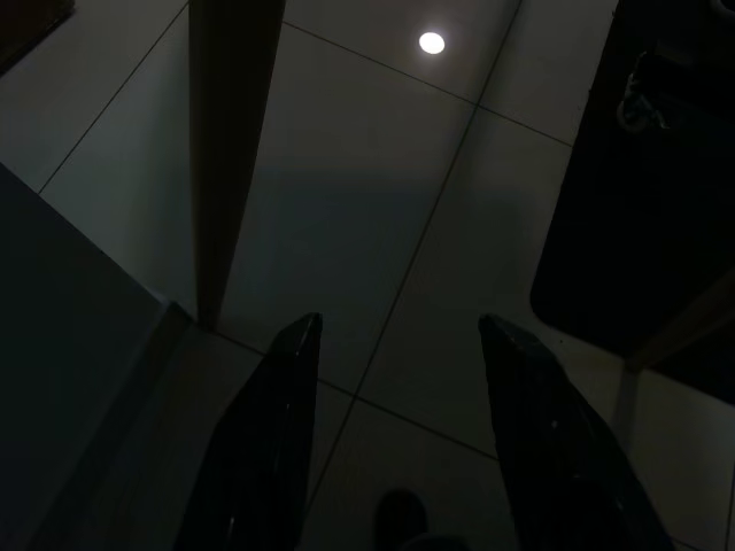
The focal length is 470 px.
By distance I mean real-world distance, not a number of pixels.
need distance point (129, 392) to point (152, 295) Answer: 13.9 centimeters.
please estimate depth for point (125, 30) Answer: 85.5 centimeters.
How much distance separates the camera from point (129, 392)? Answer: 59.7 centimeters.
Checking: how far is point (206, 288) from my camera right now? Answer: 54.8 centimeters.
